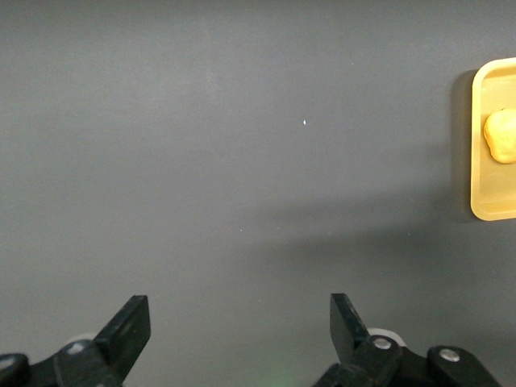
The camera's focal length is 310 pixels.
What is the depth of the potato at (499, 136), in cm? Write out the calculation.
Real size ~ 8.4 cm
Edges: (499, 110), (499, 162)
Size in the image = 162 - 110 = 52 px
Distance from the camera = focal length * real size / size in the image = 310 * 8.4 / 52 = 50.1 cm
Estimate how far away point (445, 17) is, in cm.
49.6
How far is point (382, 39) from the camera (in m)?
0.503
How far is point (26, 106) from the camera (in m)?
0.522
